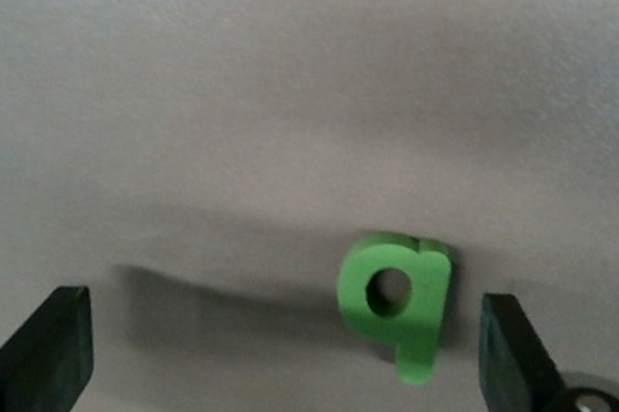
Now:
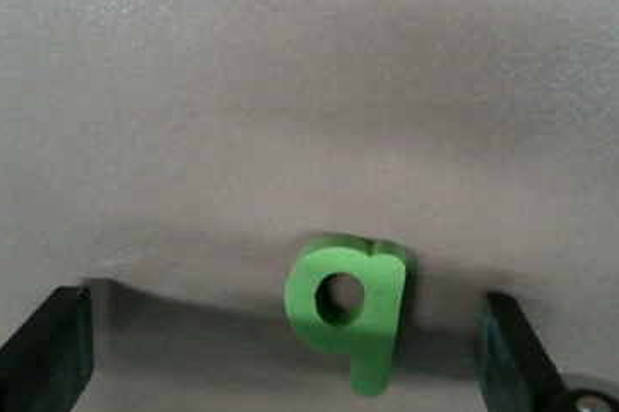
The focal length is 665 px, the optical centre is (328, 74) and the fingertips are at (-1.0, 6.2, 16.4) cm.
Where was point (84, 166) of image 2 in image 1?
[149, 166]
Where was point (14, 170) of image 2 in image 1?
[84, 169]
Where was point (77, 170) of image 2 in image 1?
[143, 170]
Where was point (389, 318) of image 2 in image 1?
[435, 310]
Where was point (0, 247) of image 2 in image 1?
[68, 241]
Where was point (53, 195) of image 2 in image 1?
[120, 193]
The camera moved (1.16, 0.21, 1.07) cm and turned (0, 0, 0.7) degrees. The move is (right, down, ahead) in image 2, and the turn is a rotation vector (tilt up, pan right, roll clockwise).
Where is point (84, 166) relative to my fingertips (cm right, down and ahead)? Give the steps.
In image 1: (149, 166)
Lens distortion: small
Corrected for the turn = (149, 166) rotated by (0, 0, -0.7) degrees = (150, 168)
Shift in x = 150 - 84 = 66 px
Pixels from centre = 150 - 328 = -178 px
Depth = (focal length × move right - pixels from centre × move ahead) / shift = (665 × 1.16 - (-178) × 1.07) / 66 = (771.4 - (-190.46)) / 66 = 961.86 / 66 = 14.6 cm
Right of the camera = (x - centre x) × depth / focal length = (84 - 328) × 14.6 / 665 = -5.4 cm
Down from the camera = (y - centre y) × depth / focal length = (166 - 74) × 14.6 / 665 = 2.0 cm
Offset = (right, down, depth) - fingertips = (-5.4, 2.0, 14.6) - (-1.0, 6.2, 16.4) = (-4.4, -4.2, -1.8) cm
Would the fingertips close on that exact spot? no
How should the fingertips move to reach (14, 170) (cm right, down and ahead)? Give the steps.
In image 1: (84, 169)
Lens distortion: small
Corrected for the turn = (84, 169) rotated by (0, 0, -0.7) degrees = (85, 172)
Shift in x = 85 - 14 = 71 px
Pixels from centre = 85 - 328 = -243 px
Depth = (focal length × move right - pixels from centre × move ahead) / shift = (665 × 1.16 - (-243) × 1.07) / 71 = (771.4 - (-260.01)) / 71 = 1031.41 / 71 = 14.5 cm
Right of the camera = (x - centre x) × depth / focal length = (14 - 328) × 14.5 / 665 = -6.8 cm
Down from the camera = (y - centre y) × depth / focal length = (170 - 74) × 14.5 / 665 = 2.1 cm
Offset = (right, down, depth) - fingertips = (-6.8, 2.1, 14.5) - (-1.0, 6.2, 16.4) = (-5.8, -4.1, -1.9) cm
Would the fingertips close on that exact spot? no
